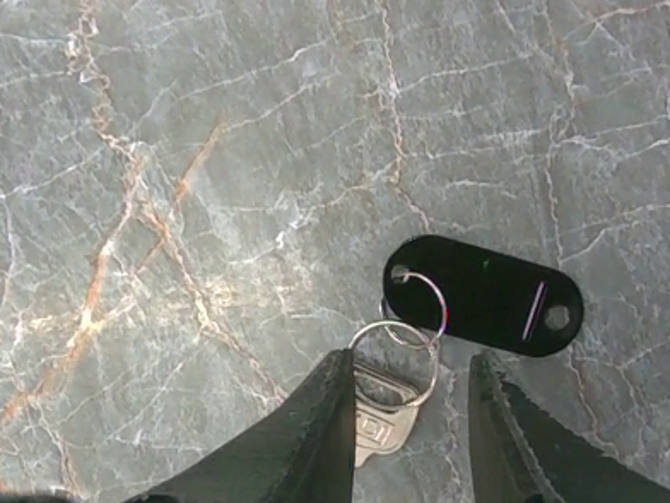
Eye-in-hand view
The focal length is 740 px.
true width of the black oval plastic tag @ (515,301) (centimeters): 2
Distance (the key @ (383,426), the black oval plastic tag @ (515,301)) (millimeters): 45
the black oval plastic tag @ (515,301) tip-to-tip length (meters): 0.05
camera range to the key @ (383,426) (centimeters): 18
